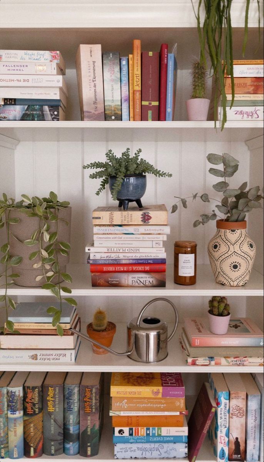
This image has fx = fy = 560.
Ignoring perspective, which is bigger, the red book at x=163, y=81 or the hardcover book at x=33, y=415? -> The hardcover book.
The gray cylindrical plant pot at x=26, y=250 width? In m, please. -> ~0.17 metres.
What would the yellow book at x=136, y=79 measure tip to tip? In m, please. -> ~0.22 metres.
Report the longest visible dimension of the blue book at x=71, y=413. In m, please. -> ~0.23 metres.
